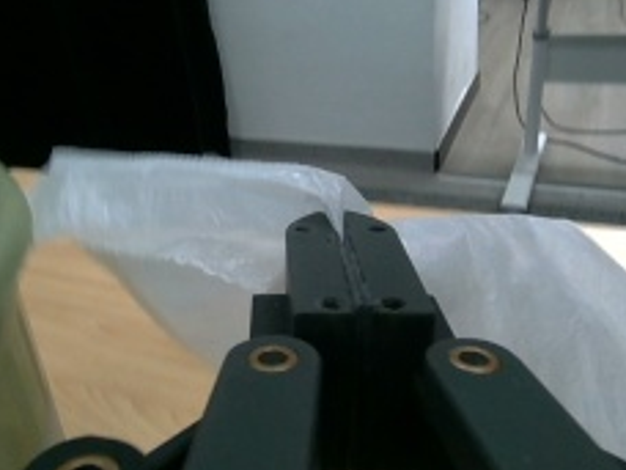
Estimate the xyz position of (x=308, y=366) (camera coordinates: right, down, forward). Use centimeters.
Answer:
(-0.1, 1.5, 6.9)

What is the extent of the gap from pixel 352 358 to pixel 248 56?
6.293 feet

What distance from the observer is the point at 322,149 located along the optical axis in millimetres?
1990

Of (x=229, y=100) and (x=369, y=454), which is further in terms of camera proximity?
(x=229, y=100)

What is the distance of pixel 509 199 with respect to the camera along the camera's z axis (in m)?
1.661

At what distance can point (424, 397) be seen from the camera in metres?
0.072

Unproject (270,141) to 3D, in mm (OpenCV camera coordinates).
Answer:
(-147, -318, 2033)

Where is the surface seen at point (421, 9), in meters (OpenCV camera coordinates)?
(0.303, -0.633, 1.683)

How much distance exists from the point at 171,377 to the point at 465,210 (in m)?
1.423

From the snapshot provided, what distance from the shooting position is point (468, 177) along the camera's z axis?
1.840 meters

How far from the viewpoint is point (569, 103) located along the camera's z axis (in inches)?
88.38

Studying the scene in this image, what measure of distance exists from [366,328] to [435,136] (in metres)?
1.851

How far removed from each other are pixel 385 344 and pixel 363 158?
190.6 cm

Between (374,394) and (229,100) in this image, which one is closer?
(374,394)

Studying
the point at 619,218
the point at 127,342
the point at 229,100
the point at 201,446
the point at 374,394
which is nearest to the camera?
the point at 201,446

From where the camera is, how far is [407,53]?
1754 mm

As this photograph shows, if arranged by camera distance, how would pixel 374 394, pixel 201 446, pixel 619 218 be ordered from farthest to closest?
pixel 619 218 > pixel 374 394 > pixel 201 446

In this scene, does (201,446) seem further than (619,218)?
No

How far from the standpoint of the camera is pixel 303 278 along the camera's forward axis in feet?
0.292

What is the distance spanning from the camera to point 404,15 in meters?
1.702

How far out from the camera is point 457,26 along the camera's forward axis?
1.947m

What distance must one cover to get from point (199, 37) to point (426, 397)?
1.827 metres

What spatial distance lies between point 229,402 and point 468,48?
2313 millimetres
